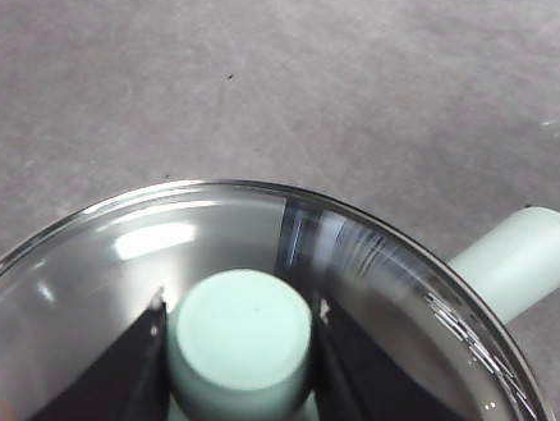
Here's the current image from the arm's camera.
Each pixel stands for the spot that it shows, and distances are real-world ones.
As the crow flies, point (152, 297) to point (243, 160) is 0.236 m.
As the crow flies, point (180, 23) to point (495, 349) is 0.442 m.
As the crow flies, point (524, 347) to point (97, 349) is 0.255 m.
